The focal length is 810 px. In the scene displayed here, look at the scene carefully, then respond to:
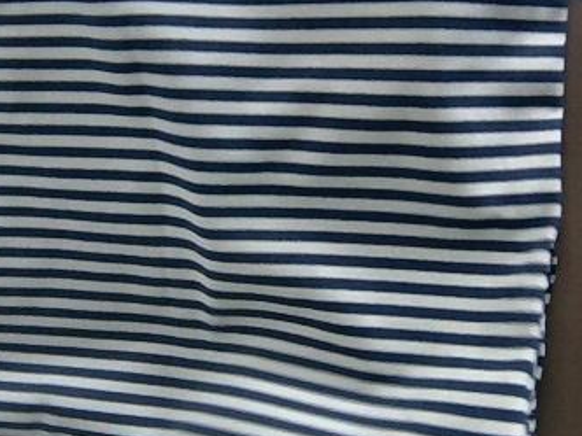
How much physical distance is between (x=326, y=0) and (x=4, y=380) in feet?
0.522

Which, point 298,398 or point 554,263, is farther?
point 298,398

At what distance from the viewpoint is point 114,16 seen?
238mm

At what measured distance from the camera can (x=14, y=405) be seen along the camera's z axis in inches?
10.63

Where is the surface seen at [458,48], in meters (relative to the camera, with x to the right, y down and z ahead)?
(0.045, -0.045, 0.214)

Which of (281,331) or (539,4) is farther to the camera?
(281,331)

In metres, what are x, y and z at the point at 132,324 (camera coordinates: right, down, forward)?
(-0.050, 0.034, 0.261)

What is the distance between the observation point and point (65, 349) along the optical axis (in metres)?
0.268

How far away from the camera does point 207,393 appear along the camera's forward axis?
251 mm

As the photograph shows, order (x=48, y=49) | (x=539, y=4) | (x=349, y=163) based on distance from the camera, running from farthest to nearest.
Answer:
(x=48, y=49), (x=349, y=163), (x=539, y=4)

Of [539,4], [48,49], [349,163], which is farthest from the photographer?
[48,49]

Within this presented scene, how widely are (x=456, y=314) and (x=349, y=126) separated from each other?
0.199ft

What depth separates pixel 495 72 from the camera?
212 millimetres

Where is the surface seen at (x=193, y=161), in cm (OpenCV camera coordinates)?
(-2.8, -1.6, 24.0)

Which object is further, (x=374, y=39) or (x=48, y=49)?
(x=48, y=49)

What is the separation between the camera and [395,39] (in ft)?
0.715

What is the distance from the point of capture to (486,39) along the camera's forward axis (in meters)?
0.212

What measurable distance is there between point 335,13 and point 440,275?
7.8 centimetres

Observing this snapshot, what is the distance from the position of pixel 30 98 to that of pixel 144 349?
0.084m

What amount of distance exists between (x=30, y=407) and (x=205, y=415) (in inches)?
2.37

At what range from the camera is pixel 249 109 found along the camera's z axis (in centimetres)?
23.2

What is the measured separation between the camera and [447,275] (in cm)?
22.5

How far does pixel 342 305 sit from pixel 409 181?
0.134ft
